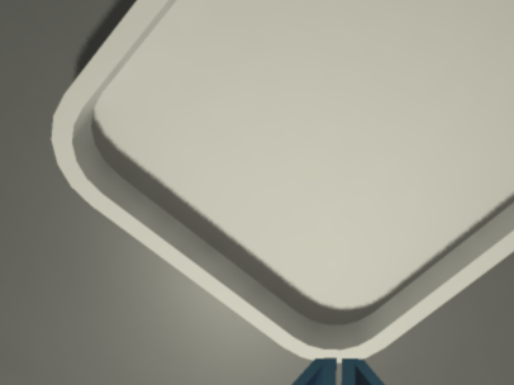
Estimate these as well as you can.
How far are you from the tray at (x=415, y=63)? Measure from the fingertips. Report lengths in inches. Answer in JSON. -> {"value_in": 4.7}
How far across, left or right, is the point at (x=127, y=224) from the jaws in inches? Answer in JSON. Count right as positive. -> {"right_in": -3.1}
